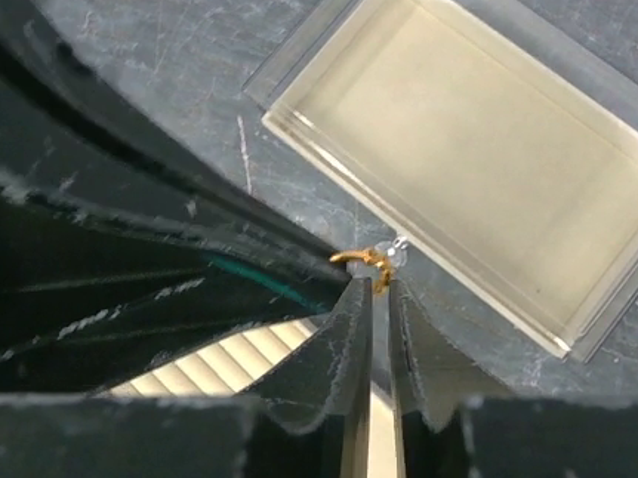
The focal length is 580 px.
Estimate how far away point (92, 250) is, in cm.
11.1
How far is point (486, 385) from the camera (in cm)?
8.1
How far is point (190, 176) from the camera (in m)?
0.119
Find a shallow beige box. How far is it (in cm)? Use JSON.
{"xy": [527, 182], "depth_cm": 36.4}
